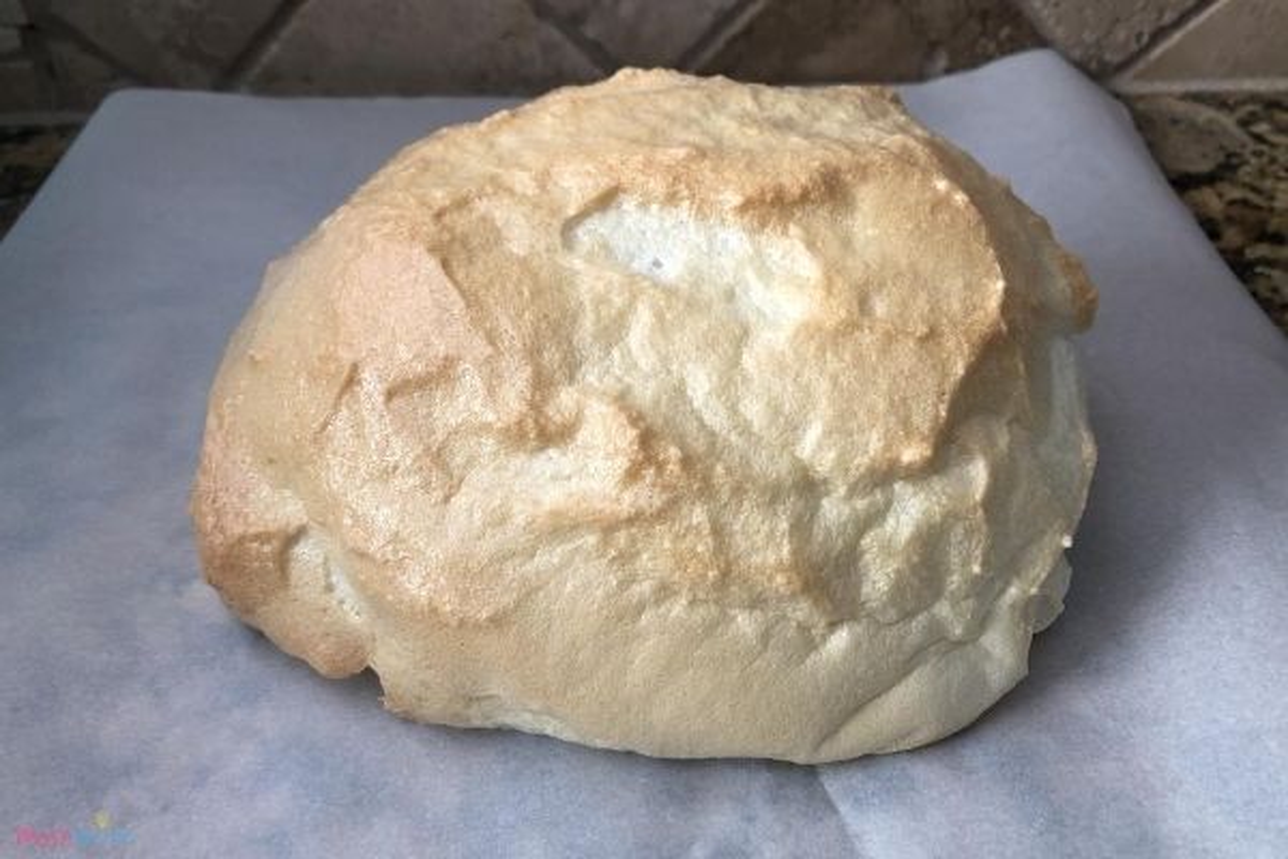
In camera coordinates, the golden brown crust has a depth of 0.404 m.
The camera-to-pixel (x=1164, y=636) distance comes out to 0.450 m.
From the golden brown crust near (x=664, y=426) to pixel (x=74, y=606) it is 0.156 m.
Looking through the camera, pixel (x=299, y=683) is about 0.446 m away.
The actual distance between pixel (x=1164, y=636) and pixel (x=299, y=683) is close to 0.202 m.
